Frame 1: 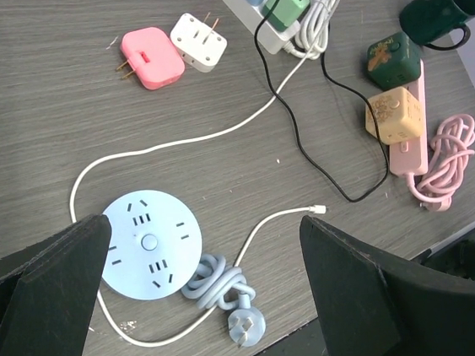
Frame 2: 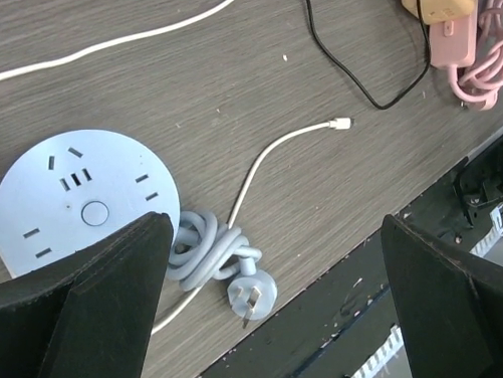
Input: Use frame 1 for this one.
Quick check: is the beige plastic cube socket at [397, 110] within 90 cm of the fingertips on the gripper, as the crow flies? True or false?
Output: true
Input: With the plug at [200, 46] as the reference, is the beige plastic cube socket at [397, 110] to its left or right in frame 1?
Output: right
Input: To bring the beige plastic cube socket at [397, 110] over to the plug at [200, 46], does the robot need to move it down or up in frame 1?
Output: up
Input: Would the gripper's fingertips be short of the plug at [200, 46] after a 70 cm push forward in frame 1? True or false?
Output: false
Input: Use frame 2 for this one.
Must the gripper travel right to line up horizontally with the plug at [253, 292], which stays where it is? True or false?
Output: false
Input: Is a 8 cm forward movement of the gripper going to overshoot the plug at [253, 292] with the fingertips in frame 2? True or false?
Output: true
